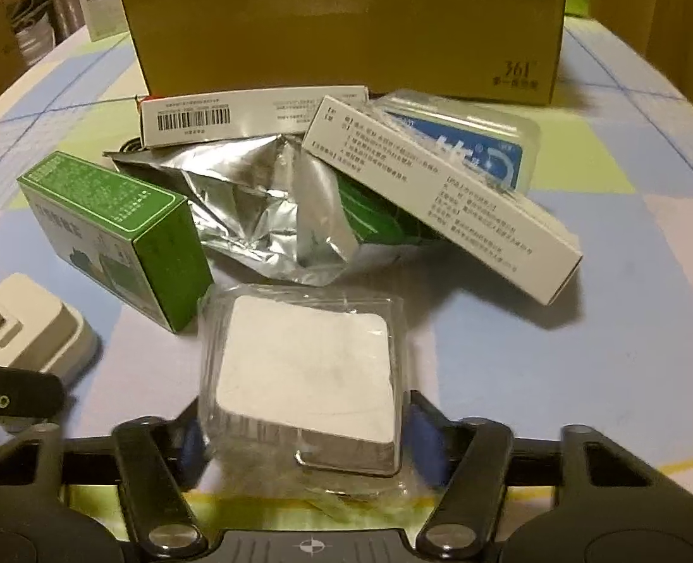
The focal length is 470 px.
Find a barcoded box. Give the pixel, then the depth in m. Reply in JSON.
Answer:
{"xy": [248, 115], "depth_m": 0.223}

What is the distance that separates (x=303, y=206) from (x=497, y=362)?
102mm

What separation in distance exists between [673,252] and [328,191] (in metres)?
0.196

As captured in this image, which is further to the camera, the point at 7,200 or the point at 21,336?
the point at 7,200

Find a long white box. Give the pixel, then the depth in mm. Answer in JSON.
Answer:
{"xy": [439, 197], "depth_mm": 181}

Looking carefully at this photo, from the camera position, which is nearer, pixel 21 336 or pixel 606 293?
pixel 21 336

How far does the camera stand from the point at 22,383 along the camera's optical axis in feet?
0.458

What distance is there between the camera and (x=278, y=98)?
0.224 meters

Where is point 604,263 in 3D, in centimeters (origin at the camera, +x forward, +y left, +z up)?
(21.8, -13.3, 0.9)

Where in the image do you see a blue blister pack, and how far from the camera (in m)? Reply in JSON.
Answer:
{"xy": [476, 145], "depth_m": 0.201}

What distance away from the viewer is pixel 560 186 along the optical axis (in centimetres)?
25.6

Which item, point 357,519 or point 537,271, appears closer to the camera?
point 357,519

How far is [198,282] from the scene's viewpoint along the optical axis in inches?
7.69

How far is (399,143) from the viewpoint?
0.181 meters

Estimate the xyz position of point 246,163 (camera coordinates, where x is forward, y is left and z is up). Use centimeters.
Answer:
(20.6, 4.4, 5.3)

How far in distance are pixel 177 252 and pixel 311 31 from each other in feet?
0.724

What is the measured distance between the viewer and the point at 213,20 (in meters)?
0.299

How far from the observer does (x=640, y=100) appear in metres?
0.327

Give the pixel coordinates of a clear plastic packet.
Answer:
(305, 374)

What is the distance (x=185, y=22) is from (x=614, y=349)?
0.342 metres

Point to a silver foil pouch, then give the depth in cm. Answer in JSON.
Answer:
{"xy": [267, 202], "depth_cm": 20.0}

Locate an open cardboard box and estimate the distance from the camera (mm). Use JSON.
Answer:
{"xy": [344, 19], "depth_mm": 304}

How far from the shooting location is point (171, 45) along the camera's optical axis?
31.1 centimetres
